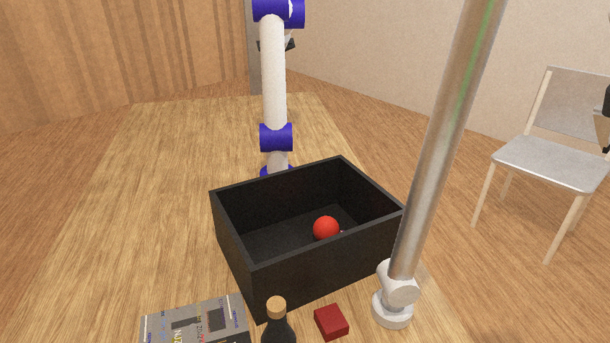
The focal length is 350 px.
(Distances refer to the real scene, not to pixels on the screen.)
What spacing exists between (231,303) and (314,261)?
21.7 centimetres

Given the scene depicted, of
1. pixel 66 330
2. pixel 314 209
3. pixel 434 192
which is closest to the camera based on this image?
pixel 434 192

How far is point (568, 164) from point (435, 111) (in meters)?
1.631

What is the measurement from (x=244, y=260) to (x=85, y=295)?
432 millimetres

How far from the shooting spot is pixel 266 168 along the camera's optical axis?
1.234 m

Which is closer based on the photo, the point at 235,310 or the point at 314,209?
the point at 235,310

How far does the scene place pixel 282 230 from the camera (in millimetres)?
1014

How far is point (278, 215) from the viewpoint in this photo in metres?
1.031

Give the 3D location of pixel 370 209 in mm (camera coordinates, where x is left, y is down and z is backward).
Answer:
(-177, 103, -959)

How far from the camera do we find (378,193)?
90.4cm

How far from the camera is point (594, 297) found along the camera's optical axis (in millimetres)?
1643

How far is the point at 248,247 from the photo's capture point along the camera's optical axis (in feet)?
3.132

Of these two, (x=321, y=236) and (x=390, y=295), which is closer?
(x=390, y=295)

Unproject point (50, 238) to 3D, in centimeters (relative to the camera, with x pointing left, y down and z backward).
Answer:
(141.9, 37.3, -194.0)

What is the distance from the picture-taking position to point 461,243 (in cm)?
193.3

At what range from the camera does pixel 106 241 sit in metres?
0.973

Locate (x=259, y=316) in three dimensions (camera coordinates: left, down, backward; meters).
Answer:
(0.096, 0.309, -0.747)

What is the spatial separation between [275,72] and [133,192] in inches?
24.46

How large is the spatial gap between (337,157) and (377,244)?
0.305 m

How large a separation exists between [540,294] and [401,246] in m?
1.411

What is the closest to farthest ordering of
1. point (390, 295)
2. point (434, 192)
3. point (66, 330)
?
point (434, 192) < point (390, 295) < point (66, 330)

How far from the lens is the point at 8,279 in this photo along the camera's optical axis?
1.696 m
